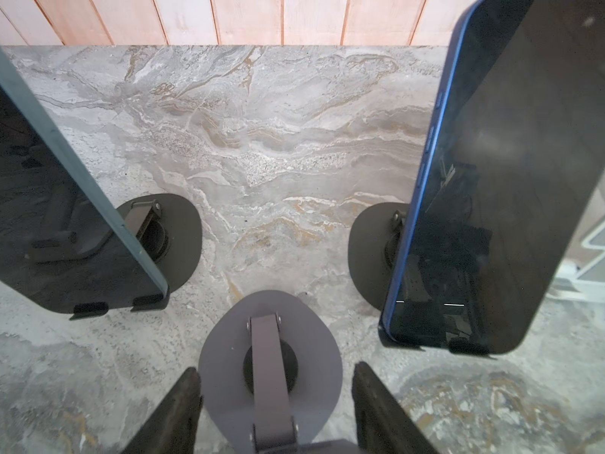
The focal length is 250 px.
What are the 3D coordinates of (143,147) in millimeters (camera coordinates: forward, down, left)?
(223, -69, 148)

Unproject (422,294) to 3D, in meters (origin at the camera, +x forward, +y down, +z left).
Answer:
(0.137, 0.033, -0.060)

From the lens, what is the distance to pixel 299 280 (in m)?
0.18

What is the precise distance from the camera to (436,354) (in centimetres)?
16.6

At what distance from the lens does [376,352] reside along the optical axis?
0.16m

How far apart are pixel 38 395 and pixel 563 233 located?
11.65 inches

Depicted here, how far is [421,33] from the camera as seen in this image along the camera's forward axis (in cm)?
30.7

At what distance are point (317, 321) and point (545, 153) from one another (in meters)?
0.13

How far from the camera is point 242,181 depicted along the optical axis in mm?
213

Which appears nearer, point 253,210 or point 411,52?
point 253,210

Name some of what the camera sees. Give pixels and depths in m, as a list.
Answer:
- small empty grey stand (271, 373): 0.119 m
- blue-edged phone (489, 197): 0.122 m

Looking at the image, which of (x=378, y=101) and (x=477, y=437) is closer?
(x=477, y=437)

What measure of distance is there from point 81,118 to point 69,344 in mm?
206

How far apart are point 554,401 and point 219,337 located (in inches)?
7.84

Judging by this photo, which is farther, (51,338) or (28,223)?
(51,338)

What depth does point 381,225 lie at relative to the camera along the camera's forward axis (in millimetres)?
201

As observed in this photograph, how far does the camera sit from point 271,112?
0.816 feet

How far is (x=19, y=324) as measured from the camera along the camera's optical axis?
0.15 meters
